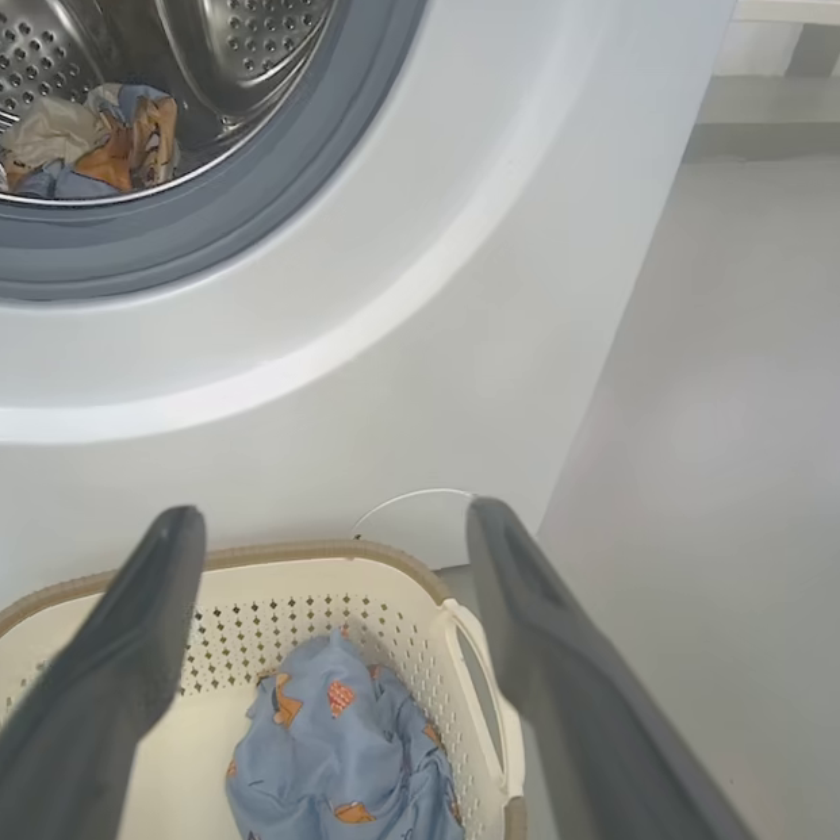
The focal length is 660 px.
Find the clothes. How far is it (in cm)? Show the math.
Position in the image: (340, 782)
Opposite edges: (240, 834), (437, 735)
Size in pixels = √((437 − 240)² + (834 − 735)²) = 220 px
Actual size ≈ 12.9 cm
Depth = focal length × actual size ÷ size in pixels = 660 × 12.9 ÷ 220 = 38.7 cm
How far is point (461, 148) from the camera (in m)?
0.296
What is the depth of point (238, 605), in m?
0.422
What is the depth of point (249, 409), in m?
0.359
